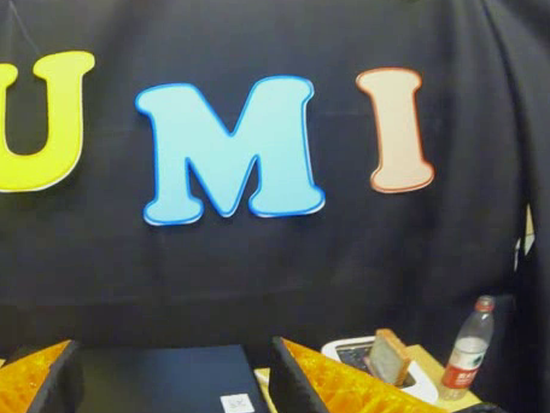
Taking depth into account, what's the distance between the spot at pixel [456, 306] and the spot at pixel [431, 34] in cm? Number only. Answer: 79
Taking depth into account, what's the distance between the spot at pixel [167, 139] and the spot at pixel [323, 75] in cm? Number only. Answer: 38
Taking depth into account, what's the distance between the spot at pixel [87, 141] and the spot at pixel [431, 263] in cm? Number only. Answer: 84
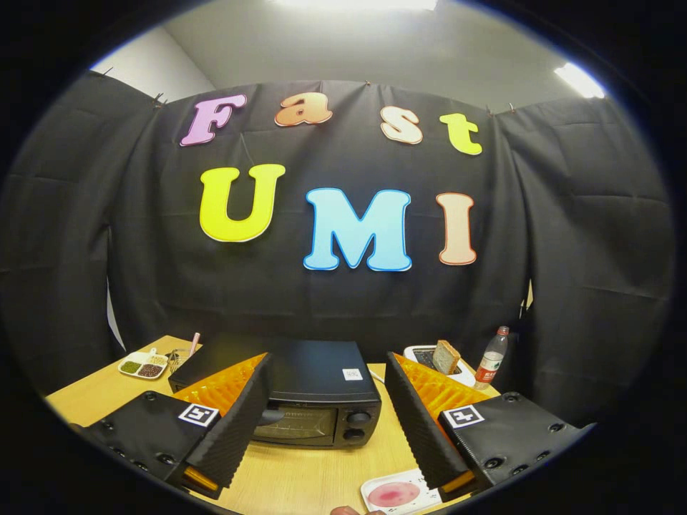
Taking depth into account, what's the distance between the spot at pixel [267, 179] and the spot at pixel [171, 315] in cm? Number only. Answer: 68
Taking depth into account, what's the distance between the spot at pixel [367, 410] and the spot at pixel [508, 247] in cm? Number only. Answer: 83
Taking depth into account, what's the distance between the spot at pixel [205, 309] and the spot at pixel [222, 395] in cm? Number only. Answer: 74
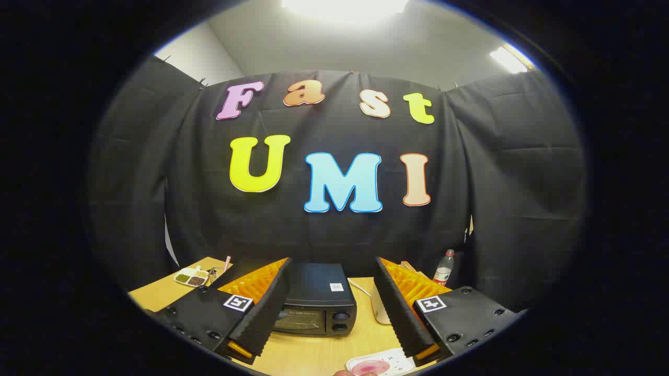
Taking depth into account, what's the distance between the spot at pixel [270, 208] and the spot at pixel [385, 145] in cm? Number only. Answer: 65
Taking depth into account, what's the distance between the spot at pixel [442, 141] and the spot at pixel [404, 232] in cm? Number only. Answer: 61
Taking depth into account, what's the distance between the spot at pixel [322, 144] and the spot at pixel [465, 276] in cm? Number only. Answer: 114
